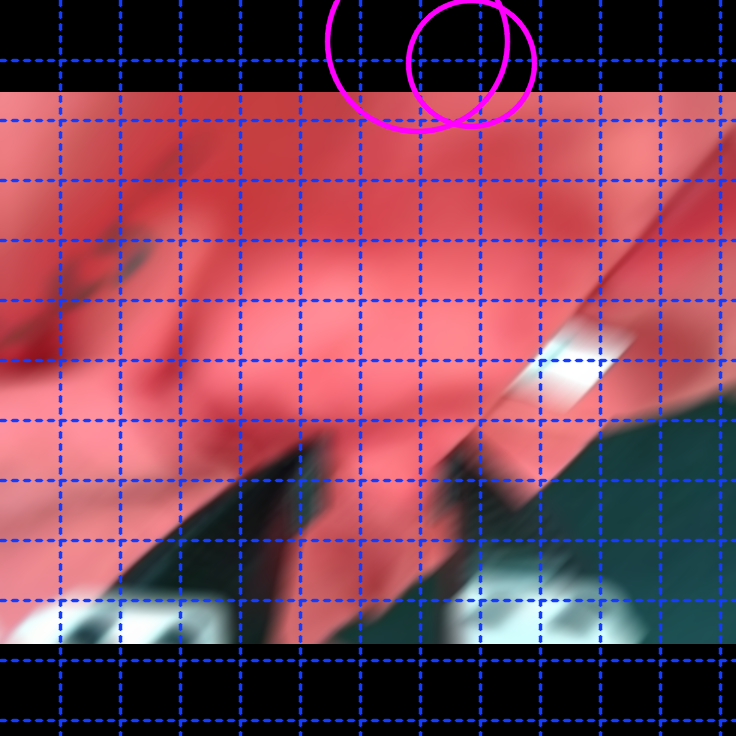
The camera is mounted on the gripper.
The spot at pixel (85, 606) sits 2.9 in from the camera.
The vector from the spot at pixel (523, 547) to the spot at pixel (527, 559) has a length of 0.1 in.
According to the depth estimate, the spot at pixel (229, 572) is 3.4 in from the camera.
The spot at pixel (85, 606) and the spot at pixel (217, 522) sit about 1.0 in from each other.
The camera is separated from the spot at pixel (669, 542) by 6.0 in.
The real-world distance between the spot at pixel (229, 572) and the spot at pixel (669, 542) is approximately 5.2 in.
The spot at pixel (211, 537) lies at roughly 3.6 in from the camera.
